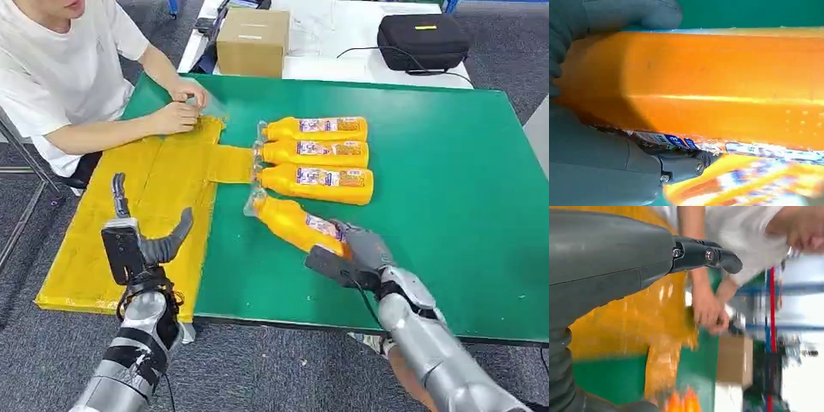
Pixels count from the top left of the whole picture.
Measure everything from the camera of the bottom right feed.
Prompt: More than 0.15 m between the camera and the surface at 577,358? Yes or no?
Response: Yes

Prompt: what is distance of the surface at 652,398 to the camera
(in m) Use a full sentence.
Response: The surface at 652,398 sits 0.399 m from the camera.

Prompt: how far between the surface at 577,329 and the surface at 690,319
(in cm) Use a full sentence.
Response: The estimated distance from the surface at 690,319 to the surface at 577,329 is 32.0 cm.

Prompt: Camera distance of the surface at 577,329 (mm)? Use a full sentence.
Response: The surface at 577,329 has a depth from the camera of 270 mm.

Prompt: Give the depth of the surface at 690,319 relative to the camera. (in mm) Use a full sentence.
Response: The z-distance from the camera to the surface at 690,319 is 542 mm.

